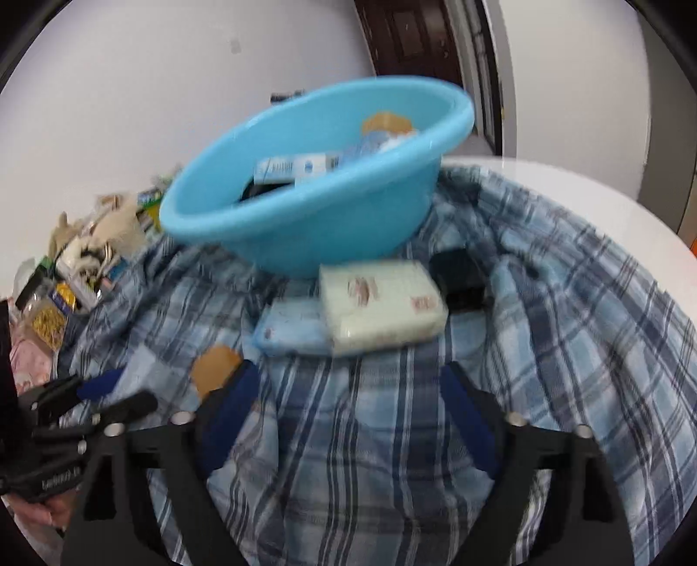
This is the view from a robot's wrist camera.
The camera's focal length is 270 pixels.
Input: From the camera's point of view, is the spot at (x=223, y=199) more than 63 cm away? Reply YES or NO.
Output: NO
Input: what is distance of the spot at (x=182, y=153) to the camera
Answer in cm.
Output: around 75.2 cm
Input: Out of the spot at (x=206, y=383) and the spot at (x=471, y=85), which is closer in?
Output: the spot at (x=206, y=383)
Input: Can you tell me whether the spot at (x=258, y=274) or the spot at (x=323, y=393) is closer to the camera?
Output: the spot at (x=323, y=393)
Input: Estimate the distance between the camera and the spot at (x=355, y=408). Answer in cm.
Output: around 15.3 cm
